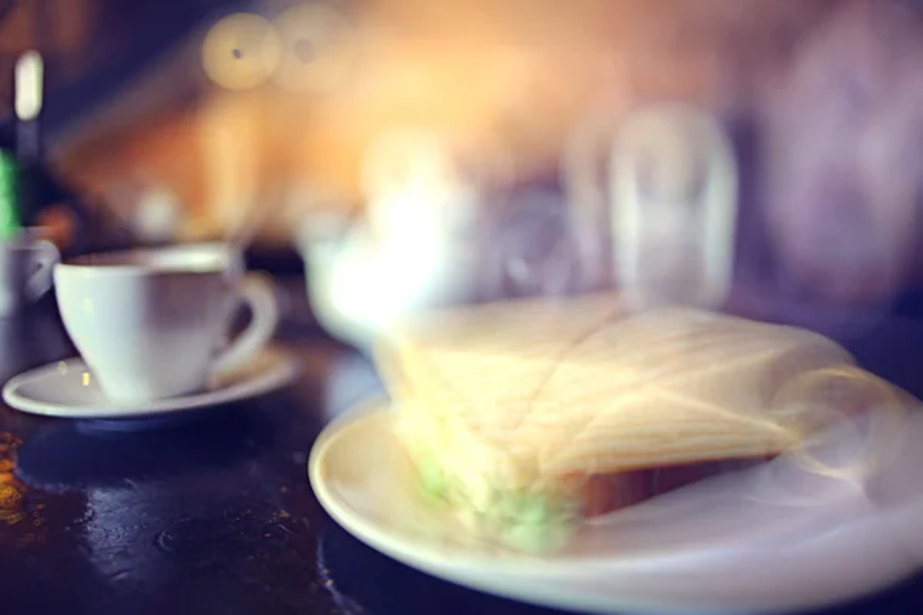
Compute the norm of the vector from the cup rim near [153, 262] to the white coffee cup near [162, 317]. Approximately 3.1 inches.
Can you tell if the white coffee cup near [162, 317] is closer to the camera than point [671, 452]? No.
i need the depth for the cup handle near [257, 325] Approximately 23.7 inches.
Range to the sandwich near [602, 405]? Approximately 17.9 inches.
